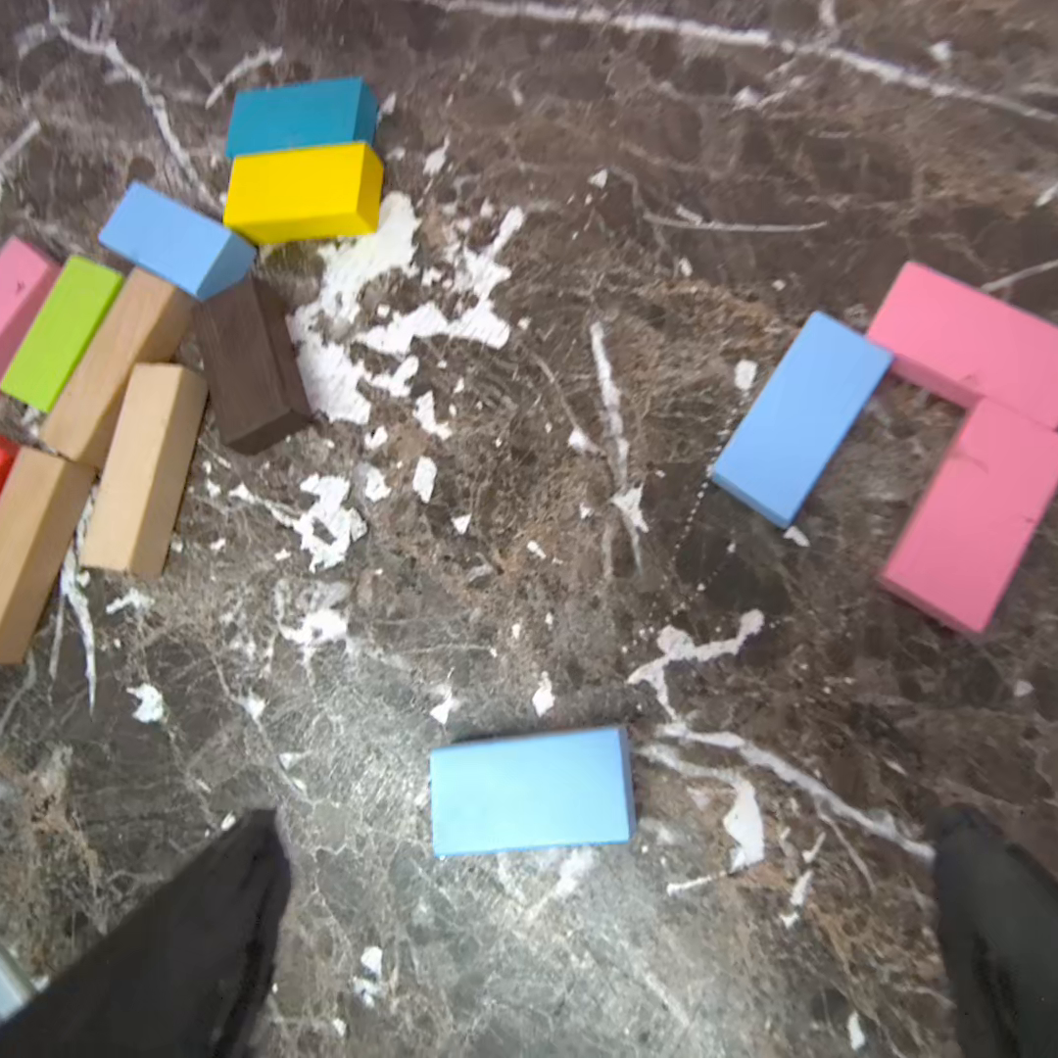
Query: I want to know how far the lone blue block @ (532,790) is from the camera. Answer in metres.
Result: Estimated at 0.197 m.
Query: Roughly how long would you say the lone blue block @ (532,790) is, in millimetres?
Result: I'd guess 62 mm.
